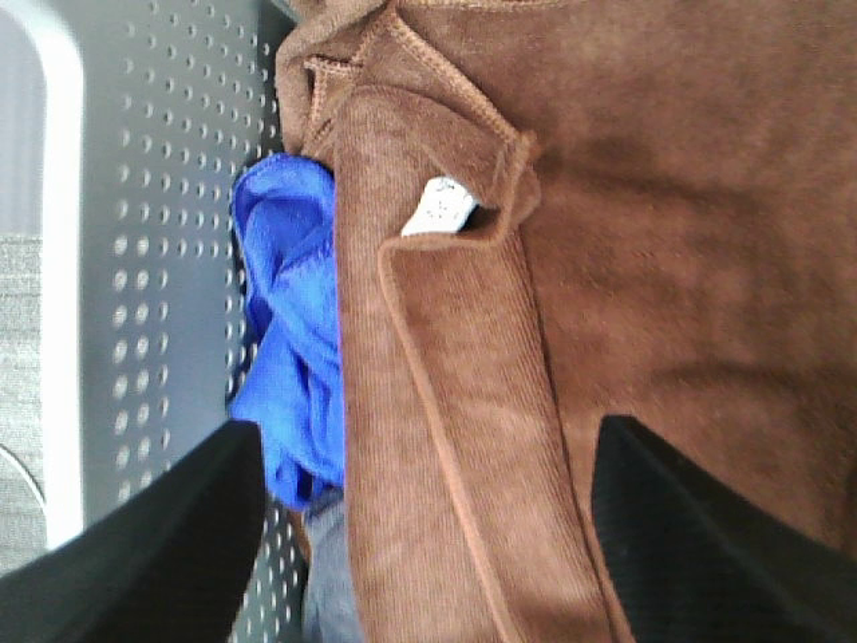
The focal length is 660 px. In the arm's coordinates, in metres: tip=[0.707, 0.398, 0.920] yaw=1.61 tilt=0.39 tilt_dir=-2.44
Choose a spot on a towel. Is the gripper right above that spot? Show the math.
Towel: pixel (536, 268)
Where the gripper would land: (494, 372)
Gap right in the picture ≈ 0.011 m
Gap up in the picture ≈ 0.034 m
Picture right, in the arm's axes = (cos(yaw), sin(yaw)) = (cos(1.61), sin(1.61)) = (-0.039, 0.999)
Picture up, in the arm's axes = (-sin(yaw), cos(yaw)) = (-0.999, -0.039)
Move = gap right × picture right + gap up × picture up = 0.011 × (-0.039, 0.999) + 0.034 × (-0.999, -0.039) = (-0.034, 0.010) m
New position = tip + move = (0.707, 0.398) + (-0.034, 0.010) = (0.673, 0.408) m
Distance to move = √((-0.034)² + 0.010²) = 0.035 m
Lined up (within 0.02 m)? 0.035 ≥ 0.02, so no
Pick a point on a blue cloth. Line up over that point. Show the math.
Blue cloth: pixel (288, 348)
Where the gripper would land: (494, 372)
Gap right in the picture ≈ -0.081 m
Gap up in the picture ≈ 0.001 m
Picture right, in the arm's axes = (cos(yaw), sin(yaw)) = (cos(1.61), sin(1.61)) = (-0.039, 0.999)
Picture up, in the arm's axes = (-sin(yaw), cos(yaw)) = (-0.999, -0.039)
Move = gap right × picture right + gap up × picture up = -0.081 × (-0.039, 0.999) + 0.001 × (-0.999, -0.039) = (0.002, -0.081) m
New position = tip + move = (0.707, 0.398) + (0.002, -0.081) = (0.709, 0.317) m
Distance to move = √(0.002² + (-0.081)²) = 0.081 m
Lined up already (within 0.02 m)? 0.081 ≥ 0.02, so no
